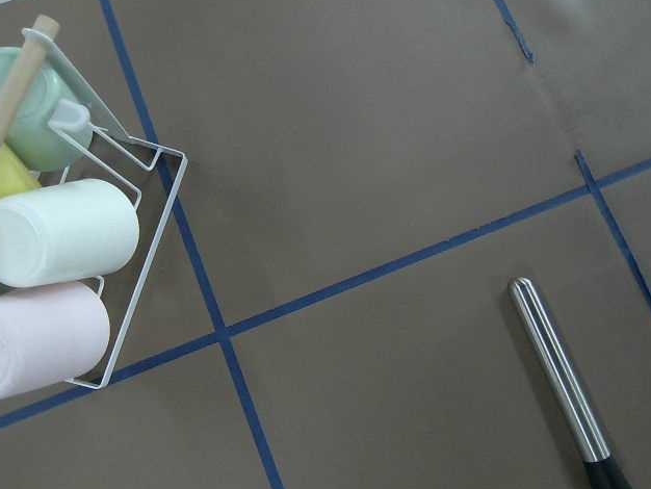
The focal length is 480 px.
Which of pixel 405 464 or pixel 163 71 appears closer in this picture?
pixel 405 464

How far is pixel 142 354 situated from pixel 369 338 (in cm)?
20.8

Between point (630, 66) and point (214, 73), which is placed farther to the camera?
point (630, 66)

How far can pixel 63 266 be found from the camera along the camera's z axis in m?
0.31

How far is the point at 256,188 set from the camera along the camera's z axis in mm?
475

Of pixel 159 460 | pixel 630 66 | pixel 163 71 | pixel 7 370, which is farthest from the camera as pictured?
pixel 630 66

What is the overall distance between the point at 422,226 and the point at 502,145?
123 mm

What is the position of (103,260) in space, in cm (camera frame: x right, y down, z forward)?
(-15.7, 1.1, 34.3)

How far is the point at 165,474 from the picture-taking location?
0.42m

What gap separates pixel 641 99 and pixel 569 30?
0.11 metres

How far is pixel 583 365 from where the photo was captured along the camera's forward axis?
0.46 meters

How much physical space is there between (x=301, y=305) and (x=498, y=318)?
0.625 feet

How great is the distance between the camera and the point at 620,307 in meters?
0.47

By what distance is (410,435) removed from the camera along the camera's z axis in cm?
44.1

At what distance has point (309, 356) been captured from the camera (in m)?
0.45

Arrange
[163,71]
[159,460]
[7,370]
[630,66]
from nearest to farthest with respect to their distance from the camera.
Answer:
[7,370]
[159,460]
[163,71]
[630,66]

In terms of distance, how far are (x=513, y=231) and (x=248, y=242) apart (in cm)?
26.3

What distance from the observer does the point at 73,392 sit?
0.43 metres

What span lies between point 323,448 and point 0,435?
283 mm

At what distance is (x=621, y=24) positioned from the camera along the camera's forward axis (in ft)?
1.76

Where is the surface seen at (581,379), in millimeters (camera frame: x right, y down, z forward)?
(244, 128, 460)

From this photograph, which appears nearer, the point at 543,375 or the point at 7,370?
the point at 7,370

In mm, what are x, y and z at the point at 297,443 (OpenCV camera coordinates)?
(-25, 179, 434)
